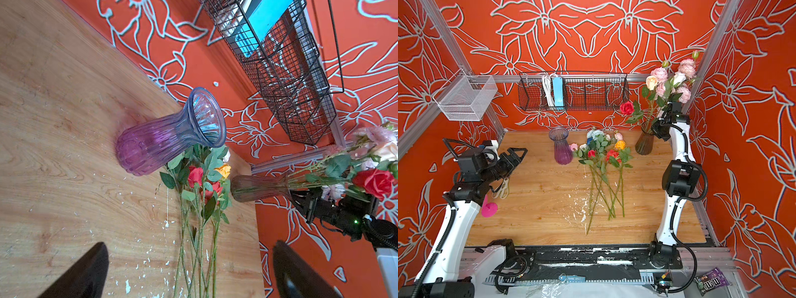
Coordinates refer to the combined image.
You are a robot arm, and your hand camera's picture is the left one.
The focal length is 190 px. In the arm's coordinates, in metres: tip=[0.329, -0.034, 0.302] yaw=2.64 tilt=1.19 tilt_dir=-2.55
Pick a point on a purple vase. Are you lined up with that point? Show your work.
Purple vase: at (166, 137)
Going straight down, the gripper lands at: (31, 255)
Offset right in the image ≈ 0.106 m
Offset up in the image ≈ 0.168 m
Image right, in the arm's axes = (cos(yaw), sin(yaw)) = (cos(2.64), sin(2.64)) = (-0.877, 0.481)
Image up, in the arm's axes = (-sin(yaw), cos(yaw)) = (-0.481, -0.877)
Move = offset right × image right + offset up × image up = 0.106 × (-0.877, 0.481) + 0.168 × (-0.481, -0.877) = (-0.174, -0.096) m
Target = tip + move = (0.329, -0.034) + (-0.174, -0.096) = (0.155, -0.130) m
Length of the move = √((-0.174)² + (-0.096)²) = 0.199 m
Lined up (within 0.02 m)? 0.199 ≥ 0.02, so no
